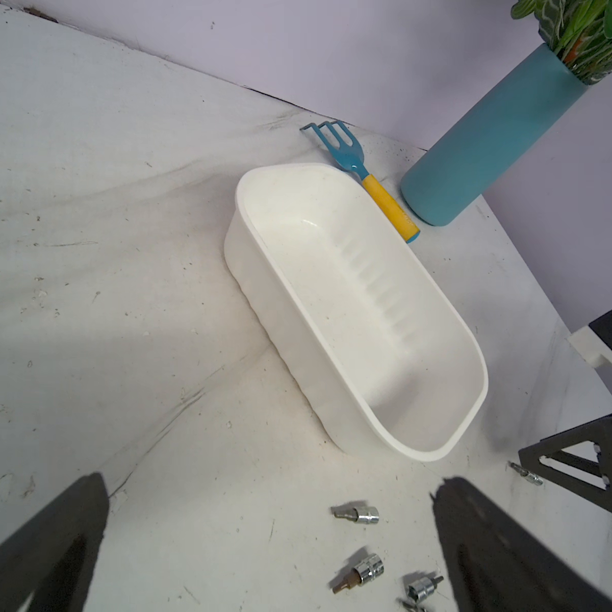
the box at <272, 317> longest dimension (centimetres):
24.4
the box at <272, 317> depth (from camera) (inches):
10.5
